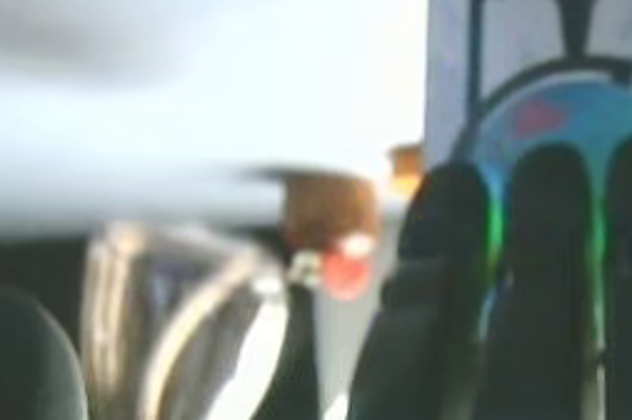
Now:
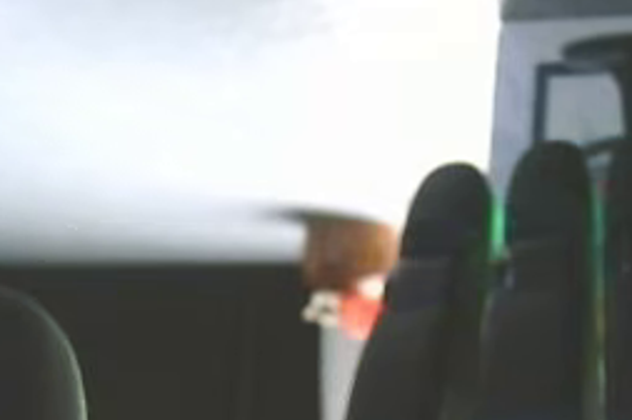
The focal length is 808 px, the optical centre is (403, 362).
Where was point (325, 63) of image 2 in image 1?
[264, 3]
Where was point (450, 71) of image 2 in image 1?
[395, 4]
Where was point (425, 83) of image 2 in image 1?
[372, 20]
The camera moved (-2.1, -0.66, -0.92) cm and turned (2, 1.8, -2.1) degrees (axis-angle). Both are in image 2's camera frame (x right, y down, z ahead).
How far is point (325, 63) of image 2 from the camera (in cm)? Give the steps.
Match in image 1: (264, 3)
Lens distortion: small
With the camera's turn undone = (264, 3) rotated by (-2, -1.8, 2.1) degrees = (253, 29)
Disparity in x = 253 - 325 = -72 px
Pixels from centre = 253 - 403 = -150 px
Depth = (focal length * move right - pixels from centre * move ahead) / disparity = (808 * (-2.1) - (-150) * (-0.92)) / (-72) = (-1696.8 - 138) / (-72) = -1834.8 / (-72) = 25.5 cm
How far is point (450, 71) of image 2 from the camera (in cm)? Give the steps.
Match in image 1: (395, 4)
Lens distortion: small
With the camera's turn undone = (395, 4) rotated by (-2, -1.8, 2.1) degrees = (382, 37)
Disparity in x = 382 - 450 = -68 px
Pixels from centre = 382 - 403 = -21 px
Depth = (focal length * move right - pixels from centre * move ahead) / disparity = (808 * (-2.1) - (-21) * (-0.92)) / (-68) = (-1696.8 - 19.32) / (-68) = -1716.12 / (-68) = 25.2 cm
